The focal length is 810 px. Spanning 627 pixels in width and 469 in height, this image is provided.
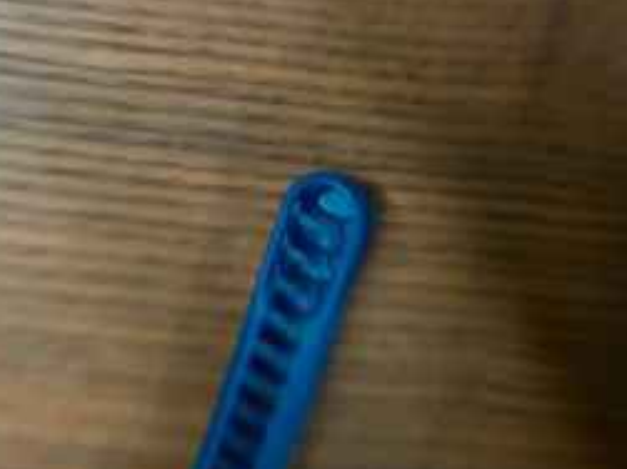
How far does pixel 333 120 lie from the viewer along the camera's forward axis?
4.35 inches

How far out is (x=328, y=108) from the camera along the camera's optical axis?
0.361ft

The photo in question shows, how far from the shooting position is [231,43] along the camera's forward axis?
106mm

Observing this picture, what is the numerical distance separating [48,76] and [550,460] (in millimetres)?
91

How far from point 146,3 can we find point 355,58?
0.03 metres

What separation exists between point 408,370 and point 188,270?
0.115ft

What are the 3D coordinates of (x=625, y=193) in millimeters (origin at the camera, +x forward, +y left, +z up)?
(119, -41, 5)

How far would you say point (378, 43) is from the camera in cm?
10.9

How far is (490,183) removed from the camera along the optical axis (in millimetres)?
116

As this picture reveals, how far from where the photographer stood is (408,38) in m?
0.11

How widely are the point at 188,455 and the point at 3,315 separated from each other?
1.35 inches

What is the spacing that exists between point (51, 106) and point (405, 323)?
57 mm

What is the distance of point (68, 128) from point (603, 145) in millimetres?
71

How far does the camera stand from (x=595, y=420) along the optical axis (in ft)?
0.41

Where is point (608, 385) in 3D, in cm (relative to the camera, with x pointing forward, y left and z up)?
(12.5, -4.2, -2.2)

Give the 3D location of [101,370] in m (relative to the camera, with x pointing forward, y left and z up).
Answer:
(0.113, 0.030, -0.019)

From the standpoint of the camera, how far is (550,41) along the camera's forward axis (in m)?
0.11

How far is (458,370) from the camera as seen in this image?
12.1 centimetres
